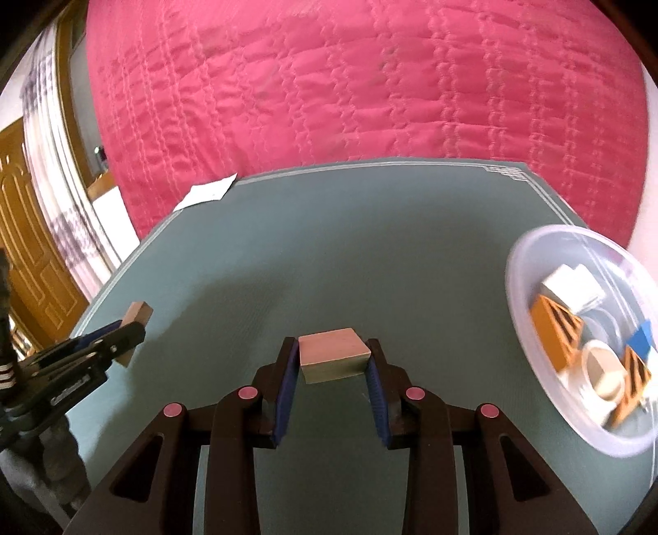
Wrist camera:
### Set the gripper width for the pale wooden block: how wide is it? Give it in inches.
1.2 inches

